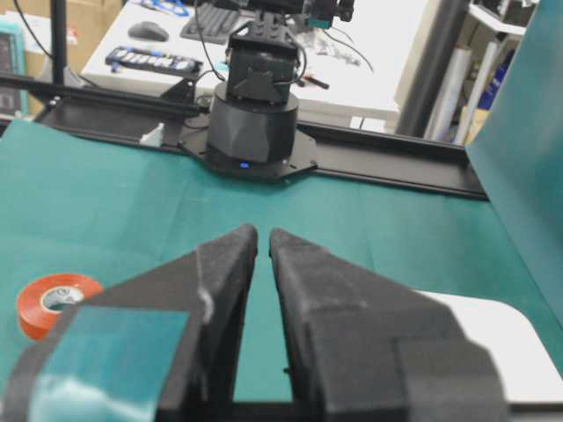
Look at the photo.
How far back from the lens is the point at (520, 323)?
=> Approximately 0.543 m
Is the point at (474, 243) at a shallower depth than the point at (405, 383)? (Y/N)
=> N
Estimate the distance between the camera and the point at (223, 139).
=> Approximately 0.795 m
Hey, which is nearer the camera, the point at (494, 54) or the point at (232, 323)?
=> The point at (232, 323)
